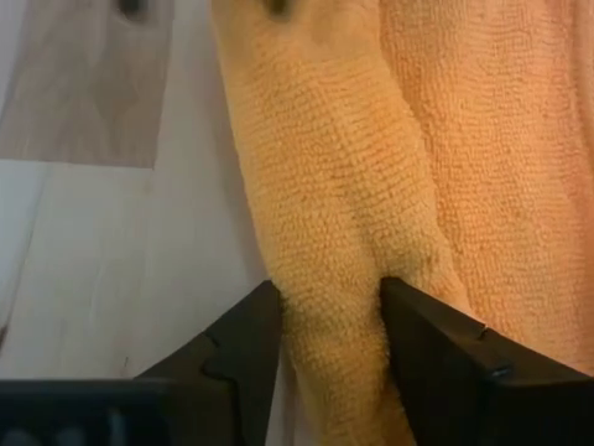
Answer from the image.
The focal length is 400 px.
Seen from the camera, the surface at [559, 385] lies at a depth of 45 mm.
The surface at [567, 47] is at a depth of 121 mm.
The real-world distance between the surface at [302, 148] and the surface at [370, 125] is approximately 18 mm.
